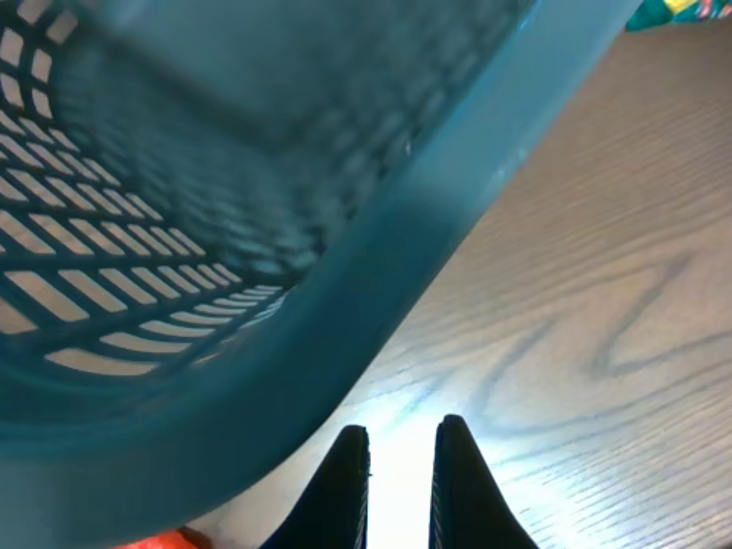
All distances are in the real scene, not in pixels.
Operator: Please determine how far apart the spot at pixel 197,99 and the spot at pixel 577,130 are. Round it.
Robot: about 27 centimetres
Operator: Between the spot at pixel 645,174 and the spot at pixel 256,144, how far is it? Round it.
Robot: about 28 centimetres
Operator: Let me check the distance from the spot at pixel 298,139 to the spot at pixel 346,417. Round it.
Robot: about 20 centimetres
